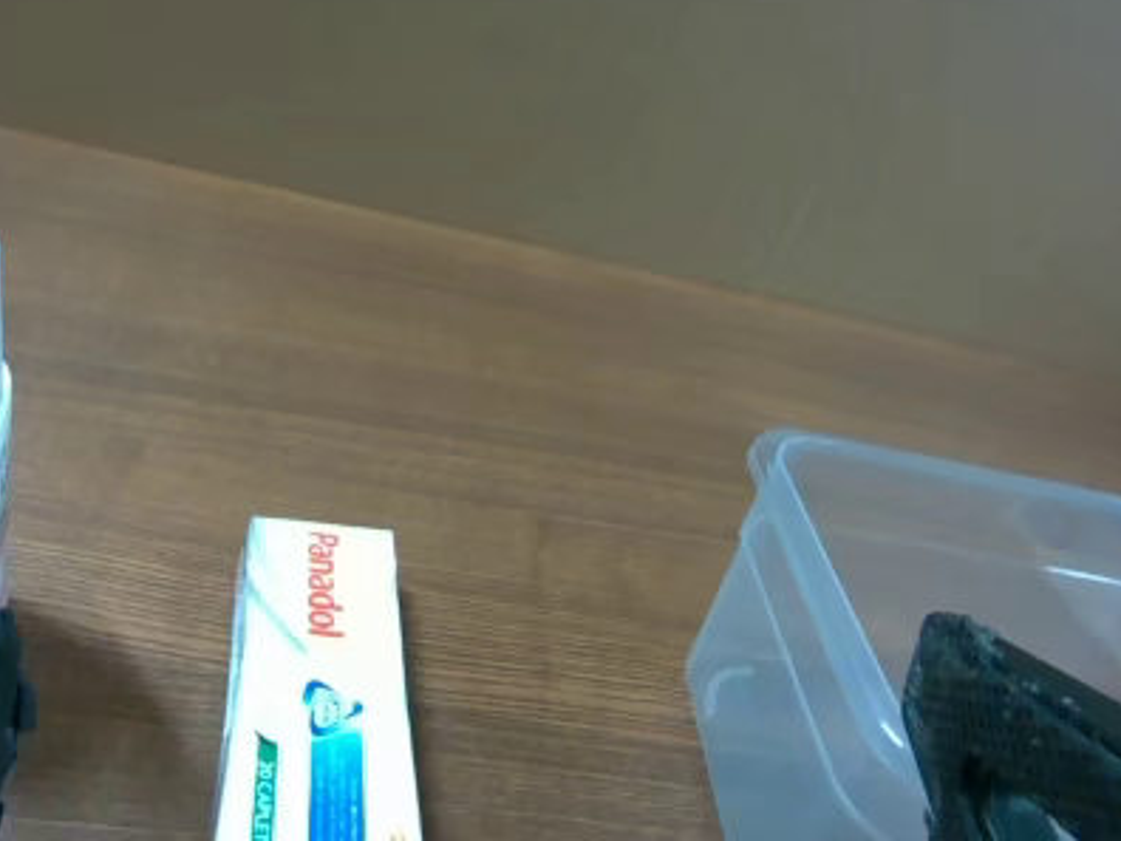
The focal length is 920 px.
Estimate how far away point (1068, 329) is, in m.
0.668
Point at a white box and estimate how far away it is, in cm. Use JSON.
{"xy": [315, 765], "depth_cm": 23.7}
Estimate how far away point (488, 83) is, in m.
0.567
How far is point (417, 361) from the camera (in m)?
0.469
